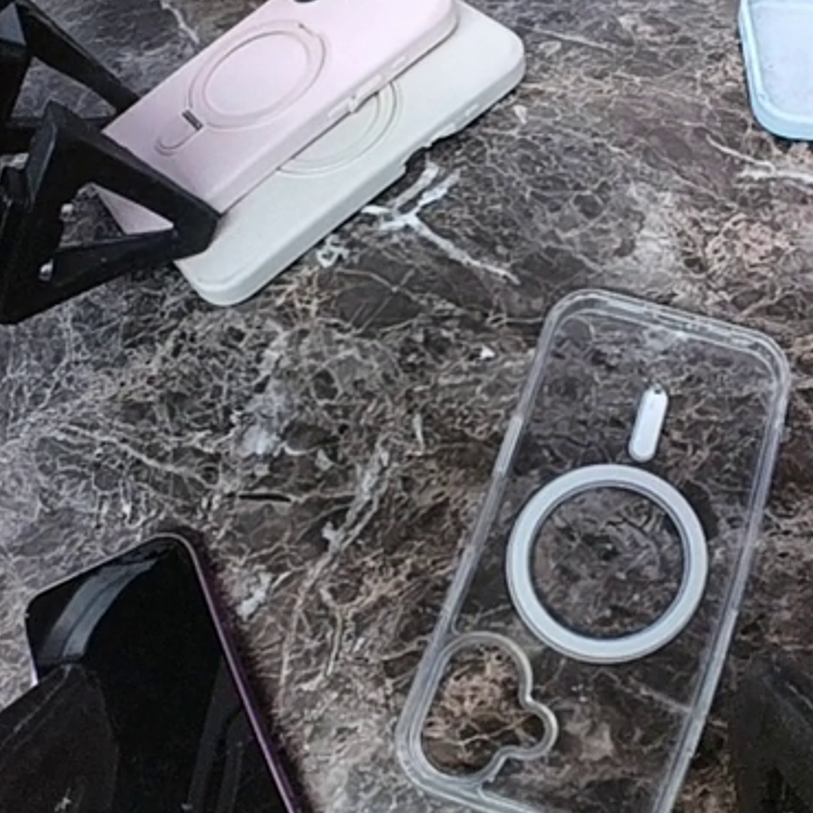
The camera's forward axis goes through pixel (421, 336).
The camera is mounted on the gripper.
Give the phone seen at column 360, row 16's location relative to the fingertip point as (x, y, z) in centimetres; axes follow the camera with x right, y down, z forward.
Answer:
(-2.3, -17.4, 17.5)
